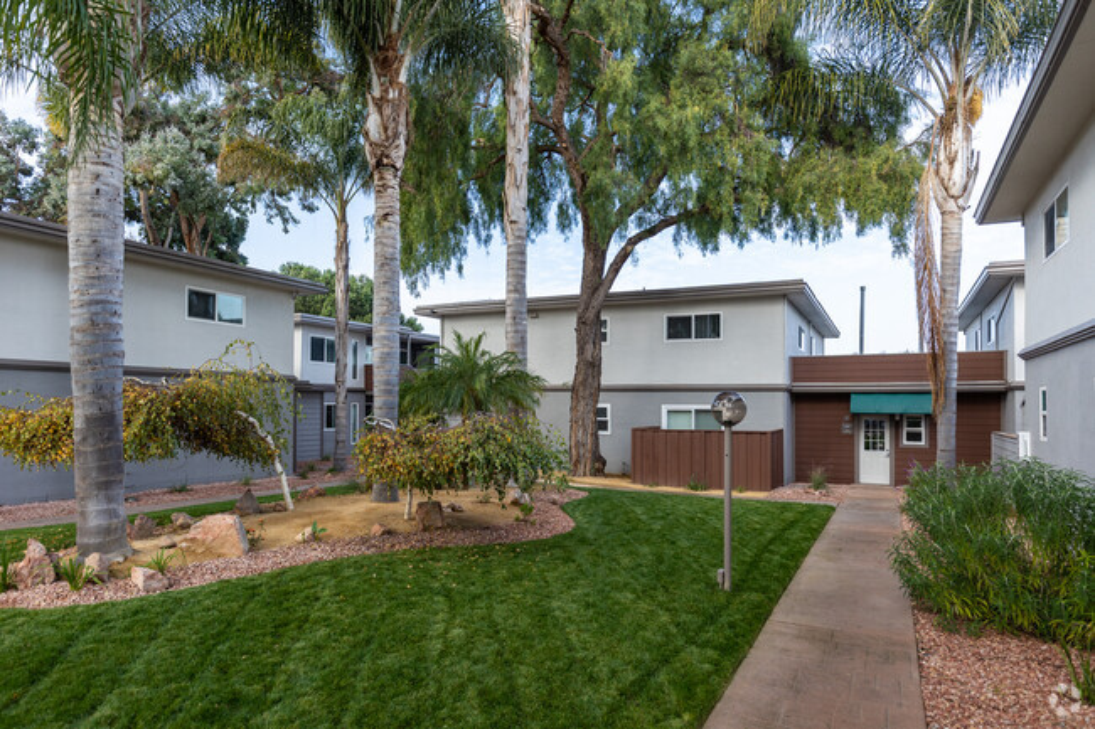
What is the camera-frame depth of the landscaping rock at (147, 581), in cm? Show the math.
Edges: (130, 580), (168, 580)
True span parallel to the image plane ≈ 36.6 cm
Span in pixels = 168 - 130 = 38 px
Focal length ≈ 600 px
Distance from the camera = focal length × true span / span in pixels = 600 × 36.6 / 38 = 577.9 cm
